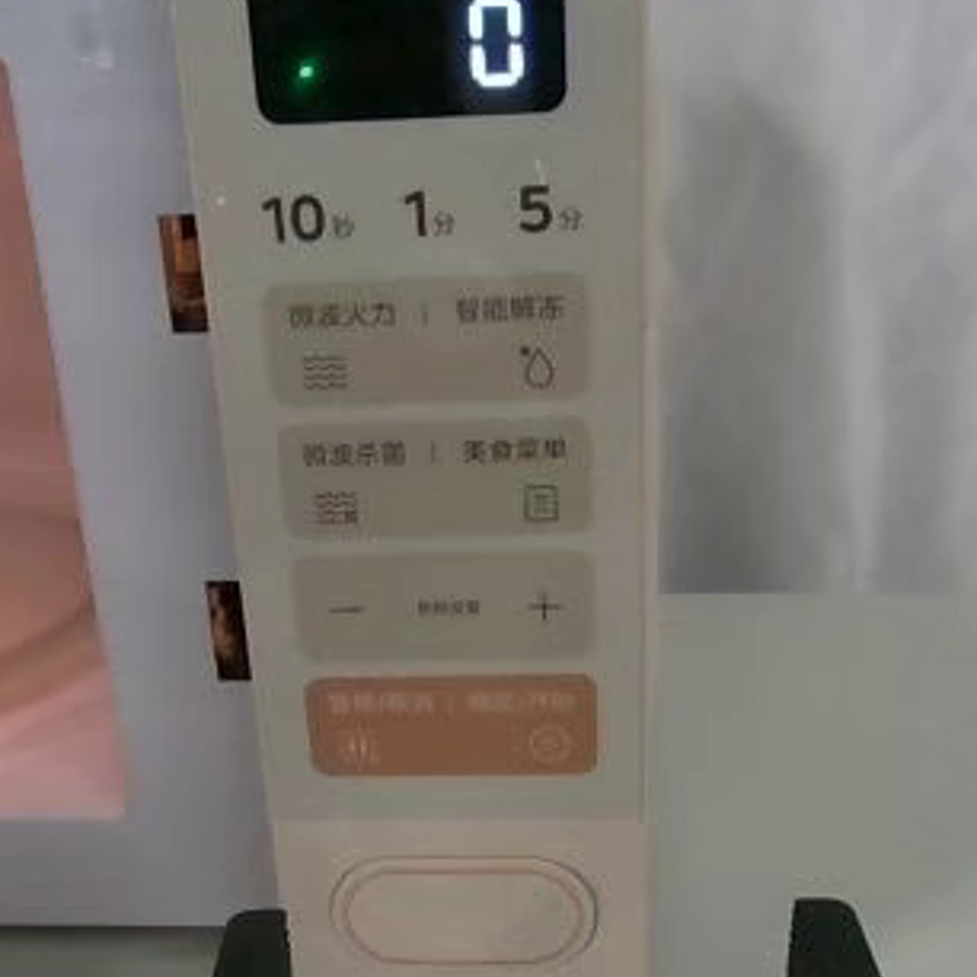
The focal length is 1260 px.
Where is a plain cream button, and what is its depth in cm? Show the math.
Position in the image: (499, 914)
Endpoints: (336, 913), (595, 913)
Apparent size = 595 - 336 = 259 px
Real size ~ 5.6 cm
Depth = focal length * real size / apparent size = 1260 * 5.6 / 259 = 27.2 cm
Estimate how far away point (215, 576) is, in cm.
24.9
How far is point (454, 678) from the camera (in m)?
0.25
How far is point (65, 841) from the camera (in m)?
0.30
